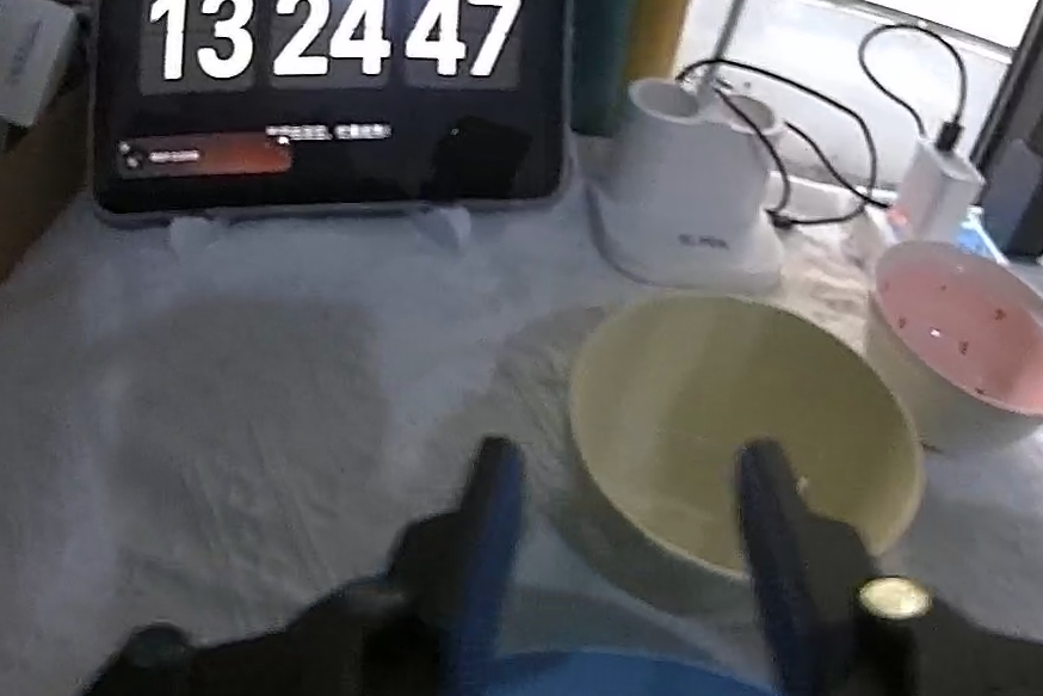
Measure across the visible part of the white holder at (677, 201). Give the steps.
Actual size ≈ 9.3 cm
Edge pixels: (599, 178), (767, 190)
Apparent size = sqrt((767 - 599)^2 + (190 - 178)^2) = 168 px
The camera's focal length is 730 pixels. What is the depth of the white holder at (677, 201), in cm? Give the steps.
Distance from the camera = focal length * actual size / apparent size = 730 * 9.3 / 168 = 40.4 cm
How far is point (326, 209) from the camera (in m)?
0.337
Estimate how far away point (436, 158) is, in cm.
35.1
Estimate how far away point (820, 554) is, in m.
0.086
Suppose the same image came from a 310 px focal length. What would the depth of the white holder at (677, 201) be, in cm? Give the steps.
Distance from the camera = focal length * actual size / apparent size = 310 * 9.3 / 168 = 17.2 cm
